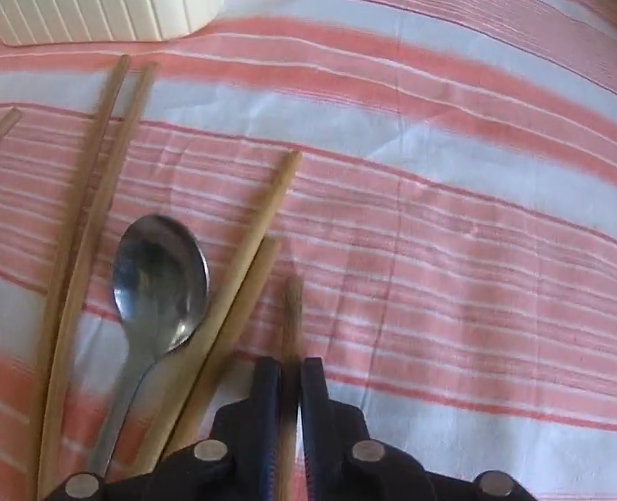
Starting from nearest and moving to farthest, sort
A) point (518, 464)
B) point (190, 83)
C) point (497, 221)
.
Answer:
1. point (518, 464)
2. point (497, 221)
3. point (190, 83)

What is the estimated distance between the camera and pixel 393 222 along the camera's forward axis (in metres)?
0.147

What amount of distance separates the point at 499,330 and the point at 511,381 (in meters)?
0.018

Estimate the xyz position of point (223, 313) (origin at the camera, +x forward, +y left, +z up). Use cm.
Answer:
(12.9, 2.7, -2.0)

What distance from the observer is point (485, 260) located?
143 millimetres

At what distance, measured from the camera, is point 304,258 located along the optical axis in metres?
0.140

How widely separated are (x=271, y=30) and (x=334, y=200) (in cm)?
10.4

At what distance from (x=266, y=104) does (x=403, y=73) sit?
0.066m

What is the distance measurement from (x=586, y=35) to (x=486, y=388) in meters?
0.261

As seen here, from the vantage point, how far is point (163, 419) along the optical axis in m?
0.114

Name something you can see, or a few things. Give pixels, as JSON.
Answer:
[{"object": "chopstick", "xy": [287, 399]}]

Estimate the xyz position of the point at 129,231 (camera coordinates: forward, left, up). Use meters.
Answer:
(0.118, 0.054, 0.006)

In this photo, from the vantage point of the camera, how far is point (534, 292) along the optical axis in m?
0.138

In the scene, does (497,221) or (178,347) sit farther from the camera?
(497,221)

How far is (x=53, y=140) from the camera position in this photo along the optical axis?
0.157m

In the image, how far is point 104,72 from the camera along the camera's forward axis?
0.575 feet

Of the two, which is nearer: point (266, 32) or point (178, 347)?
point (178, 347)

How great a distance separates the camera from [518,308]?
0.442 feet
